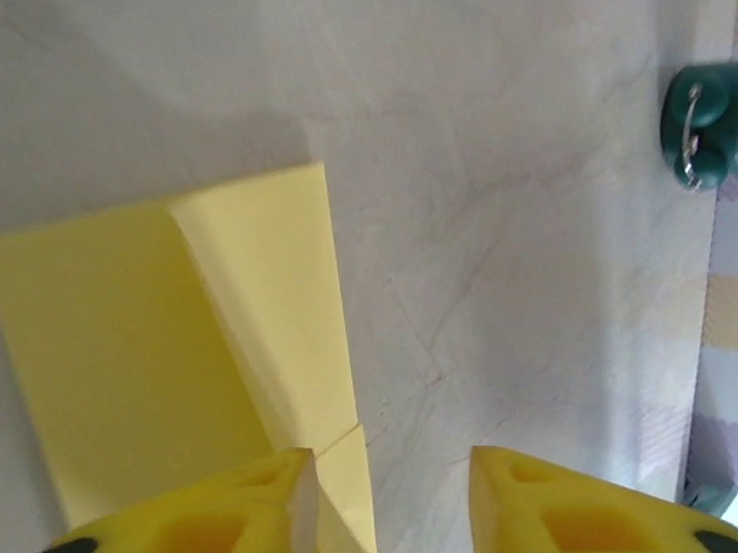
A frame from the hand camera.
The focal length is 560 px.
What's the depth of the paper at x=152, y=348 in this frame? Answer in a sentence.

The camera is 14.4 cm from the paper at x=152, y=348.

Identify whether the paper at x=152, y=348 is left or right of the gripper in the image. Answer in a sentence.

The answer is left.

